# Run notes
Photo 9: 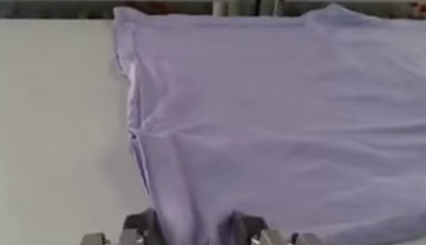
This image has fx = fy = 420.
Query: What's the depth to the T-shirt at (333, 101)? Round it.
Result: Maybe 38 centimeters.
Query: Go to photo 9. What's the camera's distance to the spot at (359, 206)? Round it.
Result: 27 centimeters.
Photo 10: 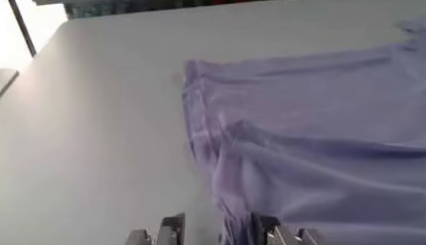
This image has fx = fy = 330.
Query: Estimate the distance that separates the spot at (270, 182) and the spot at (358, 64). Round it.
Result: Approximately 24 centimeters.
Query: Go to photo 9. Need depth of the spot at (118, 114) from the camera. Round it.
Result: 33 centimeters, roughly.
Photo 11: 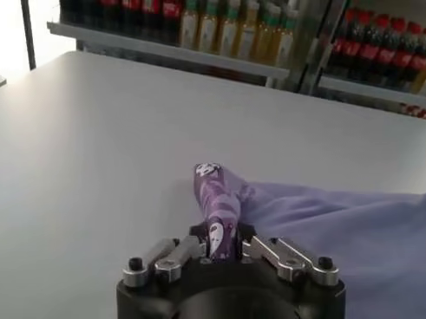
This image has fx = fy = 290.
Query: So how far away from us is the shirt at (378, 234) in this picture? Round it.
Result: The camera is 28 centimeters from the shirt at (378, 234).
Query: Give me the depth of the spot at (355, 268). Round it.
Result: Around 26 centimeters.
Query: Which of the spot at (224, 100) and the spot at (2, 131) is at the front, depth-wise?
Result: The spot at (2, 131) is nearer the lens.
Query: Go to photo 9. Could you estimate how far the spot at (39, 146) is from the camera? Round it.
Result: Depth: 29 centimeters.
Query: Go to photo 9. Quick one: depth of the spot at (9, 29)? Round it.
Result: That's 48 centimeters.
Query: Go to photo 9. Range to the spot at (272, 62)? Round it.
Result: Depth: 44 centimeters.
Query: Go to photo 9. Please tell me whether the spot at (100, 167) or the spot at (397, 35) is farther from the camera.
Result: My answer is the spot at (397, 35).
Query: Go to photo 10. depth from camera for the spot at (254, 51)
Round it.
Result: Around 48 centimeters.
